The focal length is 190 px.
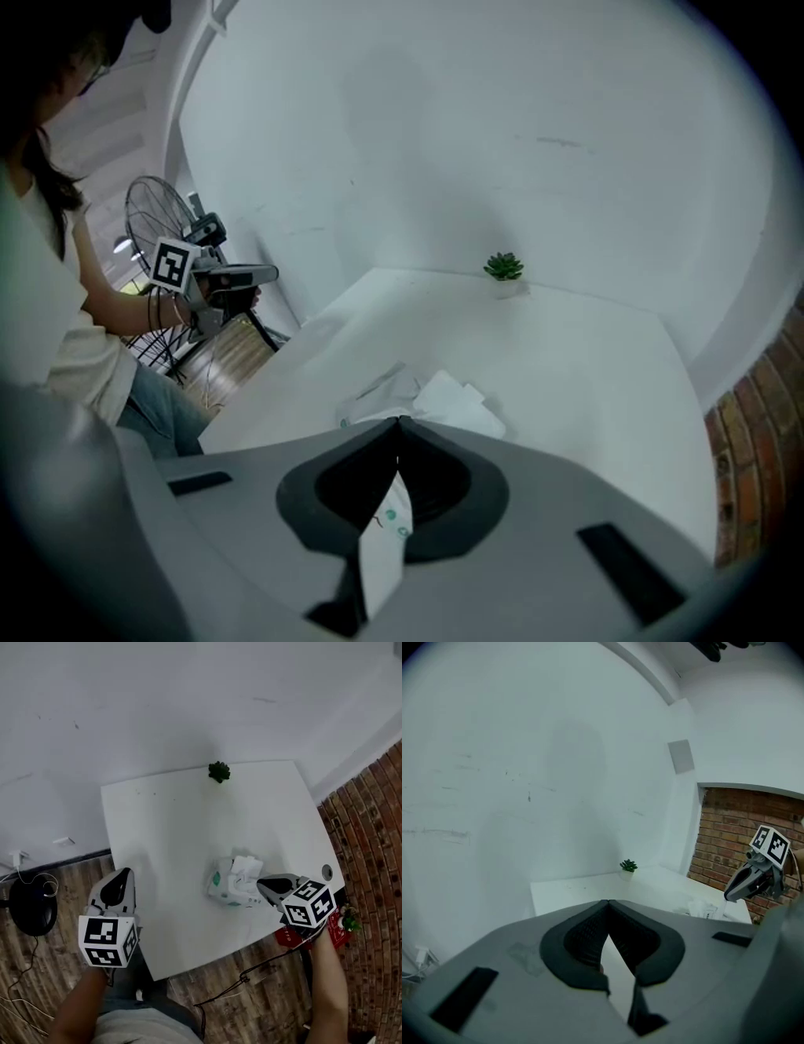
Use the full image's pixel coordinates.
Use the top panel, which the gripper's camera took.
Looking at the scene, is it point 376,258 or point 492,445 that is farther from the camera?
point 376,258

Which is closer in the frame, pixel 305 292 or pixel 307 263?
pixel 307 263

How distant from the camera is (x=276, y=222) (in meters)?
0.652

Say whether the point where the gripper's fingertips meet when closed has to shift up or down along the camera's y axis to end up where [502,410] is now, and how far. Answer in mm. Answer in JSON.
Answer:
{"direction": "down", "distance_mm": 50}

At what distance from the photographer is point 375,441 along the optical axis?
0.272 feet

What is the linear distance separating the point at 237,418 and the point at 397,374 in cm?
27.0

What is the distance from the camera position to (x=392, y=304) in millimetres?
399

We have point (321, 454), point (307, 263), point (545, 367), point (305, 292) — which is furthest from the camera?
point (305, 292)

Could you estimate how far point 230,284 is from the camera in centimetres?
22.5

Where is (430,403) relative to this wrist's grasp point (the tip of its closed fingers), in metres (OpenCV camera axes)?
(0.034, 0.024, 0.067)

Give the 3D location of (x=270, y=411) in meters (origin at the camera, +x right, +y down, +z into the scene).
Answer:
(-0.195, 0.130, 0.236)

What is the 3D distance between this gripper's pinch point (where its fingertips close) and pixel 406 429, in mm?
18

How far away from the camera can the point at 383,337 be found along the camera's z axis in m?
0.330

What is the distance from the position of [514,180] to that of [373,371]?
0.425 m

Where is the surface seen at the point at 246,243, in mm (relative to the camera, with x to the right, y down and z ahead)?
(-905, -476, 880)

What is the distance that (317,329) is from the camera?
1.223ft

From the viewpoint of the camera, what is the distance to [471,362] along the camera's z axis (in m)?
0.262

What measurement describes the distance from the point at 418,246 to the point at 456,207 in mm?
138

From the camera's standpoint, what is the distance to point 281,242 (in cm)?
71.4

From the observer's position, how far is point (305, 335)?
363 mm

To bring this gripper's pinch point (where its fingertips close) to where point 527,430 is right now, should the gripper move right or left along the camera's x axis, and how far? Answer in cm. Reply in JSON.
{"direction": "right", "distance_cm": 15.2}

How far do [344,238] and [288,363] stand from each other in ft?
1.380

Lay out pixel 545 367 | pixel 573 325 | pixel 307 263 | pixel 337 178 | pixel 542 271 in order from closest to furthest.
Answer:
pixel 545 367
pixel 573 325
pixel 542 271
pixel 337 178
pixel 307 263

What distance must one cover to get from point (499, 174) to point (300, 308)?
1.057m

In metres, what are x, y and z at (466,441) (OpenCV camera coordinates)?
(0.031, 0.055, 0.079)

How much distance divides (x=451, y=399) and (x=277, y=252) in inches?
38.41

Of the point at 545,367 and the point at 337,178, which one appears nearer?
the point at 545,367
